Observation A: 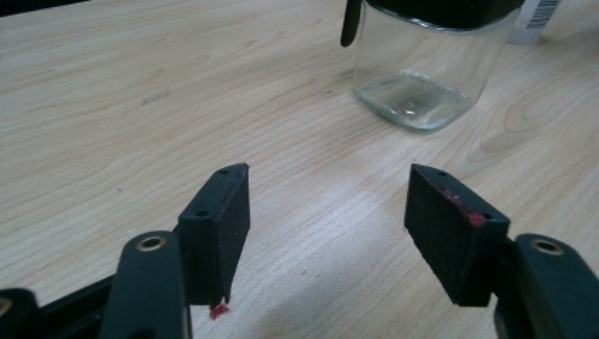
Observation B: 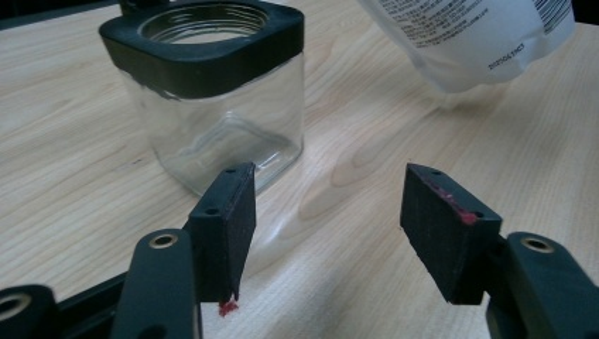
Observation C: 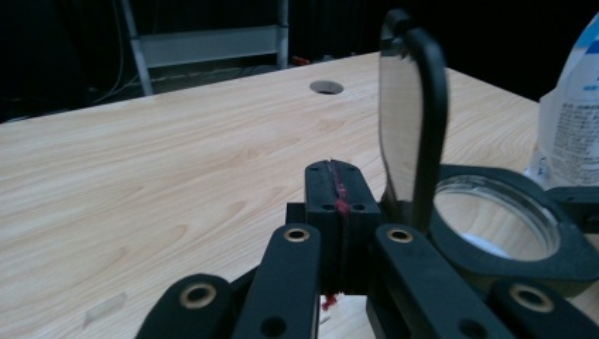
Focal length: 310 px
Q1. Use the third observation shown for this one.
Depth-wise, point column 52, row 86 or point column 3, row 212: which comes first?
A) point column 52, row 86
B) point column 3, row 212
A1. B

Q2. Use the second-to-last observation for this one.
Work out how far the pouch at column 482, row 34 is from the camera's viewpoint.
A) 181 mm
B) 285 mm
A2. A

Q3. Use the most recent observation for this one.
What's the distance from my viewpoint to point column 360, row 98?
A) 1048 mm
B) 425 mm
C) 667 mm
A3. B

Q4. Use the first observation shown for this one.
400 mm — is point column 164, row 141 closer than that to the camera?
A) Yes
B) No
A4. A

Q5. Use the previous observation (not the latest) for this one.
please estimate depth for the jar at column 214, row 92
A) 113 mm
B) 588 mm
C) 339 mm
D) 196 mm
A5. A

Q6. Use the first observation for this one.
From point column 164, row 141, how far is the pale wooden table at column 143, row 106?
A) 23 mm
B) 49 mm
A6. B

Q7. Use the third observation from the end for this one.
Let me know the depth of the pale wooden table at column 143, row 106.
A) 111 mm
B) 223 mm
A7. B

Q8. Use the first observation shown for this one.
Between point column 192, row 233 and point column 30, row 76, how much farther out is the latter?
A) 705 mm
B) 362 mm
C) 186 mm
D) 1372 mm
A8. C

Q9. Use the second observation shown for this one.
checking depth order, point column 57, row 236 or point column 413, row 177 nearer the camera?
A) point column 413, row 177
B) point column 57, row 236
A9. A

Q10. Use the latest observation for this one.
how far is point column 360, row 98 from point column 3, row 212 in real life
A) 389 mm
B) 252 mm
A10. A

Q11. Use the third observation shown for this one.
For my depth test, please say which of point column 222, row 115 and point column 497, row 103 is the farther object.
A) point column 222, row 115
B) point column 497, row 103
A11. B

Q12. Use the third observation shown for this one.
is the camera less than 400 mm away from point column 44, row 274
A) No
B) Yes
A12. B

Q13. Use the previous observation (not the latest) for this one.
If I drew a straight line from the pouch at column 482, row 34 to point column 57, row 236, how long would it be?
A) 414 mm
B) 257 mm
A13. B

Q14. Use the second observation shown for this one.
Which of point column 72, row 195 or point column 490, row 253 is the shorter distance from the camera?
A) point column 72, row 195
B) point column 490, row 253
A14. B

